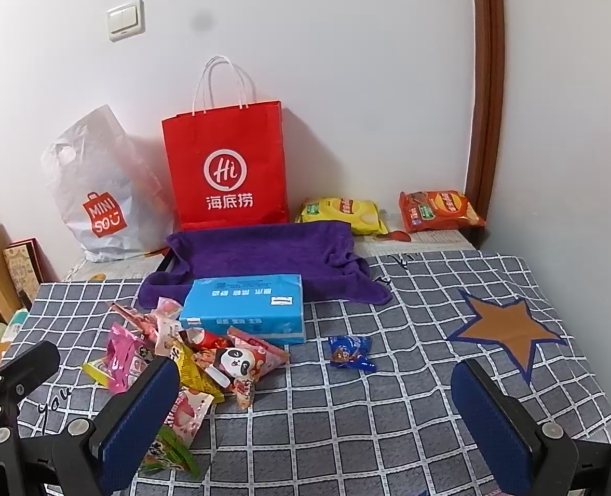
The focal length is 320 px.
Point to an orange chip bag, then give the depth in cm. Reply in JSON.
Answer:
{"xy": [439, 211], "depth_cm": 68.0}

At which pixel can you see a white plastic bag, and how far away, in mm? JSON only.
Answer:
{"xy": [102, 190], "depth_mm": 537}

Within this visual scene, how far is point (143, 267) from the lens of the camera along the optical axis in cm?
58.8

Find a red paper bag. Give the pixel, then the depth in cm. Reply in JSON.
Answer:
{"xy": [226, 169], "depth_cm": 59.4}

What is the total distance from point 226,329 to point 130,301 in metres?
0.223

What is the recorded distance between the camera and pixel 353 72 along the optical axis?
0.602m

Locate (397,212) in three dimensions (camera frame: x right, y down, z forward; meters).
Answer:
(0.226, -0.088, 0.766)

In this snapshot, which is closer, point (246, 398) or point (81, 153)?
point (246, 398)

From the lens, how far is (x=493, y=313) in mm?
414

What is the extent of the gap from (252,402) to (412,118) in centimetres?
65.1

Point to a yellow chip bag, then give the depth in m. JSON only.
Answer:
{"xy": [343, 214], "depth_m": 0.670}

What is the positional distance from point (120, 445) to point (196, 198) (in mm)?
603

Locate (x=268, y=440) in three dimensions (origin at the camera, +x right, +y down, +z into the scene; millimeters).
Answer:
(-39, 188, 274)

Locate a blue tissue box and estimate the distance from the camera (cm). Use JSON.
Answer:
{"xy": [244, 307], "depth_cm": 38.5}

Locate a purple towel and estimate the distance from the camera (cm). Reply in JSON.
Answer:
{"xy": [268, 252], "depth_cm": 60.3}

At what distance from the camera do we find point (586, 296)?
0.387 metres

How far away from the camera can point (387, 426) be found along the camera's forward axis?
0.929 feet

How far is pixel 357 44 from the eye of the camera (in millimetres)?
569

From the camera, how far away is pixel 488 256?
22.17 inches

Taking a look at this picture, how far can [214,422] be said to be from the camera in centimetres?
29.1

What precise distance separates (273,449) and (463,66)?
80.0cm

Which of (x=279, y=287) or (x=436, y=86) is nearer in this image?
(x=279, y=287)

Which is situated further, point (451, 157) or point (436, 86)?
point (451, 157)
